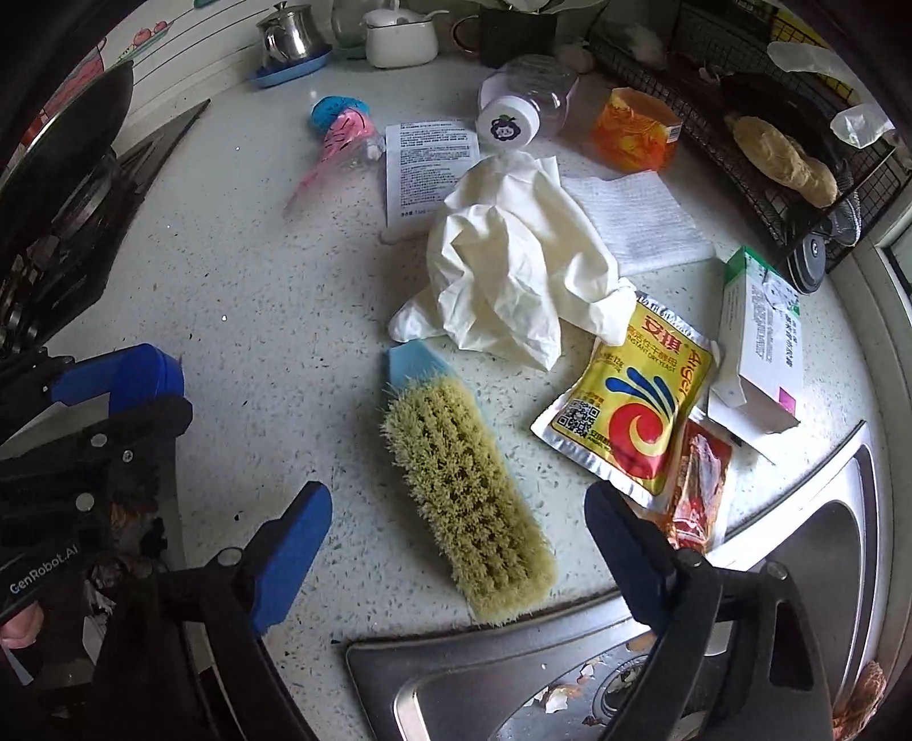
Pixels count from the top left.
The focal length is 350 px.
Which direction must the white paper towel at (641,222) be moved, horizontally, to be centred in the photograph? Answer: Left.
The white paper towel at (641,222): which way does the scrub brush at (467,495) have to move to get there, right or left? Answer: Right.
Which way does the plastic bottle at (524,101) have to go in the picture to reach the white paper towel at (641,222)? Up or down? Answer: Down.
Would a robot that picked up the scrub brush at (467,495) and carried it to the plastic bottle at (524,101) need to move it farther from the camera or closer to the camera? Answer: Farther.
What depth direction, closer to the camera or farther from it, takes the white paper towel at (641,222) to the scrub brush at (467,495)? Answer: Closer.
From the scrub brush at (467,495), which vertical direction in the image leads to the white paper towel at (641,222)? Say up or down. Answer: Up.
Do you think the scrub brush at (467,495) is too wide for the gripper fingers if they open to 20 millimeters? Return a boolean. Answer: True
